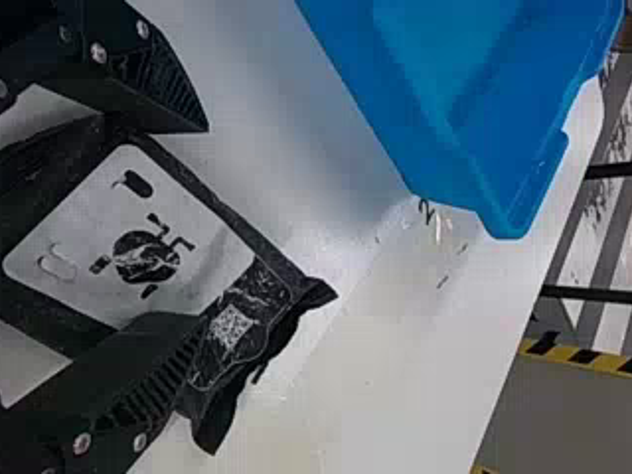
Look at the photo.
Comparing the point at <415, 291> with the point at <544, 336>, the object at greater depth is the point at <544, 336>.
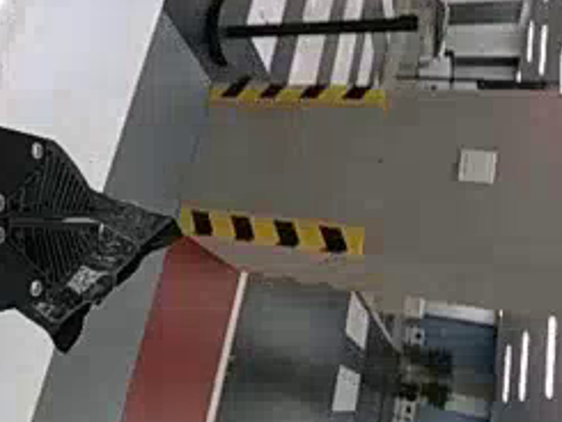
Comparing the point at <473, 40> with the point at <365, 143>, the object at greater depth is the point at <473, 40>.
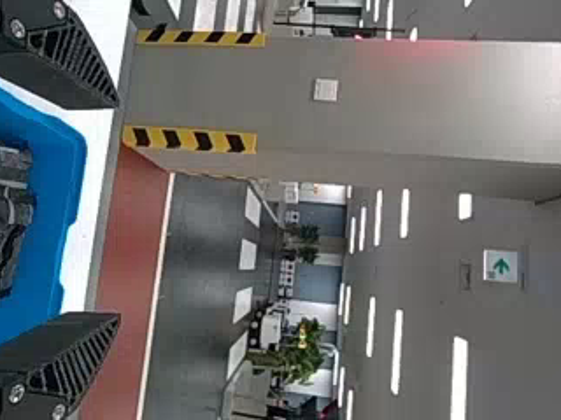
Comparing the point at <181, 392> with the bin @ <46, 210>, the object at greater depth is the point at <181, 392>.
